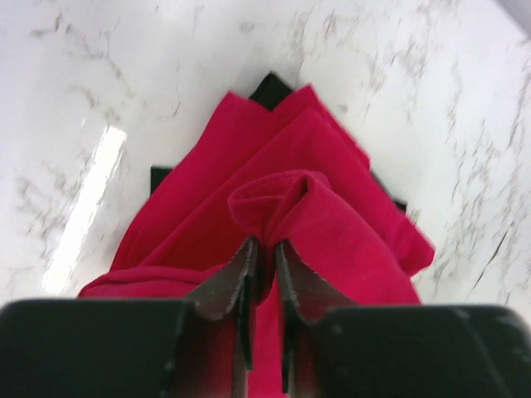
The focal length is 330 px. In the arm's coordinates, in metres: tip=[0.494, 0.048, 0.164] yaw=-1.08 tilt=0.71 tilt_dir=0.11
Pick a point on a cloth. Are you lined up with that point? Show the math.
Cloth: at (211, 192)
Spot straight below the gripper: (223, 193)
Error right in the picture ~ -0.009 m
Error up in the picture ~ -0.001 m
Picture right, in the arm's axes = (cos(yaw), sin(yaw)) = (cos(-1.08), sin(-1.08)) = (0.471, -0.882)
Picture up, in the arm's axes = (-sin(yaw), cos(yaw)) = (0.882, 0.471)
Move = error right * picture right + error up * picture up = -0.009 * (0.471, -0.882) + (-0.001) * (0.882, 0.471) = (-0.005, 0.007) m
Goal = tip + move = (0.494, 0.048) + (-0.005, 0.007) = (0.489, 0.055) m
Length of the move = sqrt((-0.005)**2 + 0.007**2) = 0.009 m
Lined up (within 0.02 m)? 0.009 < 0.02, so yes
